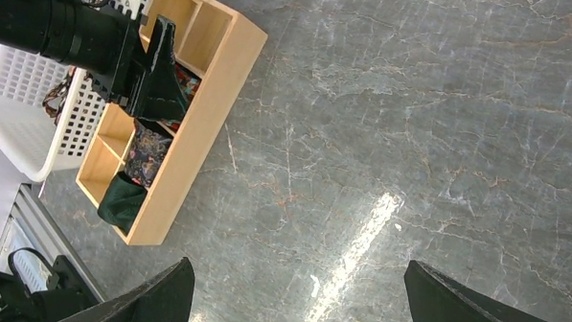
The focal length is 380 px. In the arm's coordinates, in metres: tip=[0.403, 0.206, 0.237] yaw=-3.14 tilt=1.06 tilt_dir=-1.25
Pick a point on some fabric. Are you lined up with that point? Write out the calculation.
Fabric: pixel (125, 197)
Where the gripper would land, going straight down: (421, 262)
Error right in the picture ≈ -0.343 m
Error up in the picture ≈ 0.082 m
Picture right, in the arm's axes = (cos(yaw), sin(yaw)) = (cos(-3.14), sin(-3.14)) = (-1.000, -0.002)
Picture up, in the arm's axes = (-sin(yaw), cos(yaw)) = (0.002, -1.000)
Move = error right × picture right + error up × picture up = -0.343 × (-1.000, -0.002) + 0.082 × (0.002, -1.000) = (0.343, -0.081) m
Target = tip + move = (0.403, 0.206) + (0.343, -0.081) = (0.746, 0.125) m
Distance to move = √(0.343² + (-0.081)²) = 0.352 m
Lined up (within 0.02 m)? 0.352 ≥ 0.02, so no
